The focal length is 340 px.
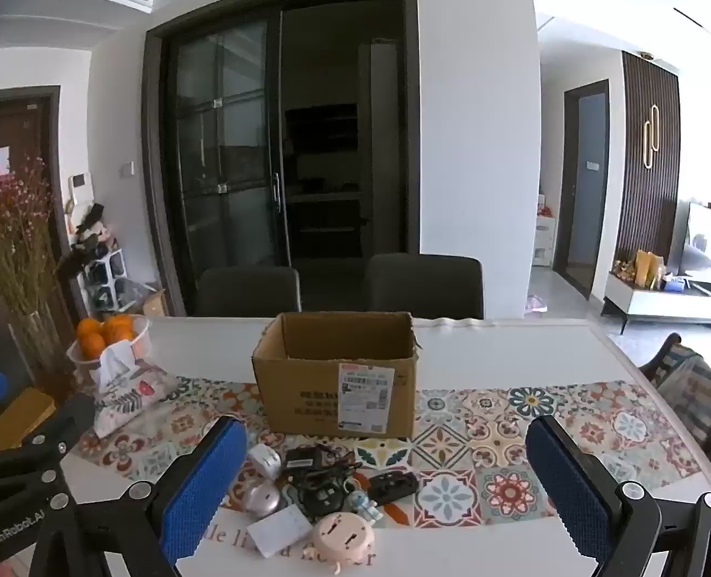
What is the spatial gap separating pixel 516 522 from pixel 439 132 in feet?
5.04

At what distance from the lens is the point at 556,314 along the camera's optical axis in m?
2.43

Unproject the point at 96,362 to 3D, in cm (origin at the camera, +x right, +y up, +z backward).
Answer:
(-57.2, -14.2, -56.5)

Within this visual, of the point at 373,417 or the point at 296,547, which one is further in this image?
the point at 373,417

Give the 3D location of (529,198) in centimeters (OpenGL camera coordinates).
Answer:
(85.4, 47.2, -148.7)

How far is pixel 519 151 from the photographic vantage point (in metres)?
1.41

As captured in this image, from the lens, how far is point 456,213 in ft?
5.14

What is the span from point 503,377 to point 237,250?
1.70m

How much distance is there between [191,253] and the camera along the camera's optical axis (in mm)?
1949

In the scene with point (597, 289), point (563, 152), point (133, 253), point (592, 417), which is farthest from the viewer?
point (563, 152)

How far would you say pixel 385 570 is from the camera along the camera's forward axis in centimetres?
28.5

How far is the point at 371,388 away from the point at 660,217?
308.0 cm

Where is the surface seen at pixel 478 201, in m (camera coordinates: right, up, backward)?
(0.586, 0.434, -1.531)

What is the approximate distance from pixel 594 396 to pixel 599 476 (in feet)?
2.07

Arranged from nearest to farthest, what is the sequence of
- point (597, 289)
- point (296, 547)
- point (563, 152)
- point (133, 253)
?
point (296, 547) < point (133, 253) < point (597, 289) < point (563, 152)

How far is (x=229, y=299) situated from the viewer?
100.8 cm

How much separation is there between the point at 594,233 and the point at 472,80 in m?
2.63

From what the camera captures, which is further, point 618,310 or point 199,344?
point 618,310

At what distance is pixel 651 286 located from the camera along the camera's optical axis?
188.1cm

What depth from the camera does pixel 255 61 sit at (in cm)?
149.1

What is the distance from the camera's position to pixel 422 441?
48.2 centimetres

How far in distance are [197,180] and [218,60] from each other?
73.3 centimetres

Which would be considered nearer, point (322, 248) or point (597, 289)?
point (597, 289)
